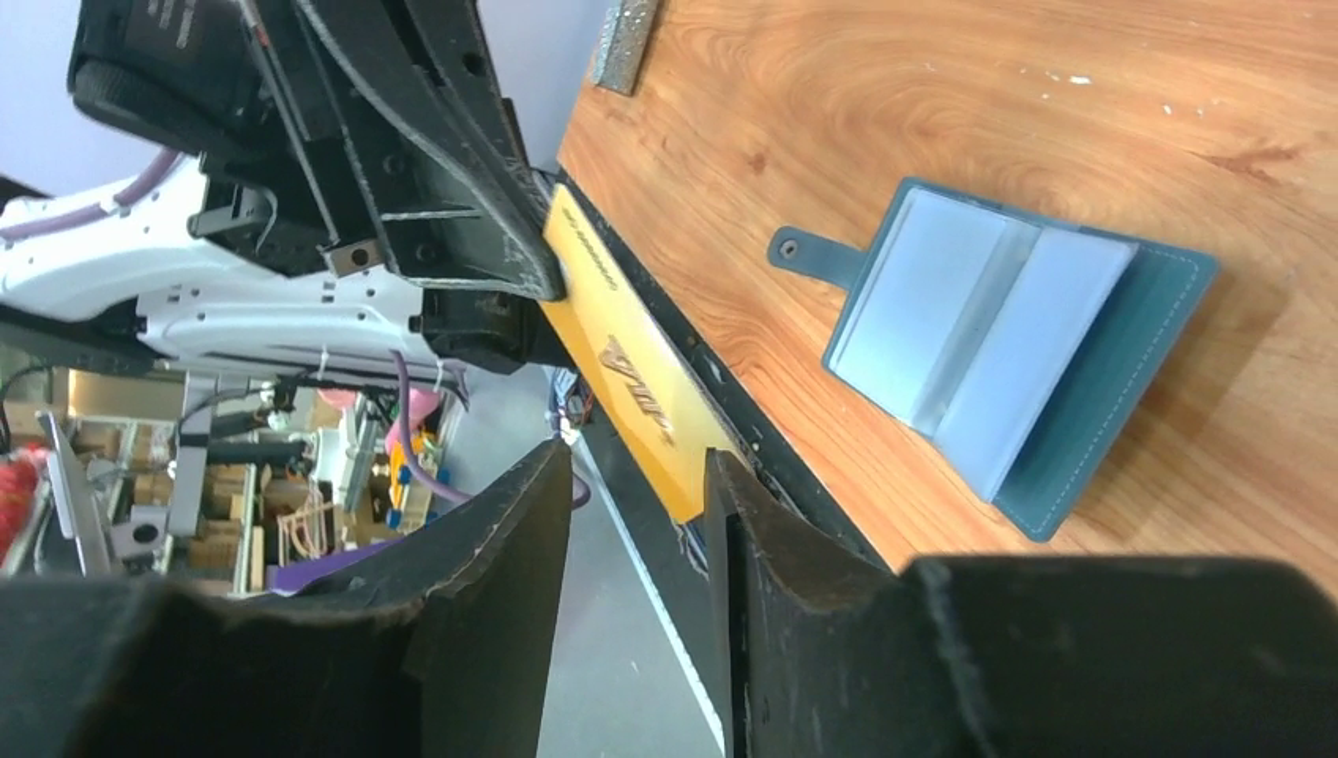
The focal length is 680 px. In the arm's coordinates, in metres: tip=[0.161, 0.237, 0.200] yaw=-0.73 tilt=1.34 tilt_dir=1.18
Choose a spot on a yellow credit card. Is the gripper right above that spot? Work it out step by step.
Yellow credit card: at (622, 363)
Going straight down, the gripper lands at: (1015, 496)
Offset right in the image ≈ -0.021 m
Offset up in the image ≈ 0.028 m
Image right, in the arm's axes = (cos(yaw), sin(yaw)) = (cos(-0.73), sin(-0.73)) = (0.745, -0.667)
Image up, in the arm's axes = (-sin(yaw), cos(yaw)) = (0.667, 0.745)
Move = offset right * image right + offset up * image up = -0.021 * (0.745, -0.667) + 0.028 * (0.667, 0.745) = (0.003, 0.035) m
Goal = tip + move = (0.161, 0.237) + (0.003, 0.035) = (0.164, 0.272) m
Length of the move = sqrt(0.003^2 + 0.035^2) = 0.035 m
Lined up (within 0.02 m)? 0.035 >= 0.02, so no
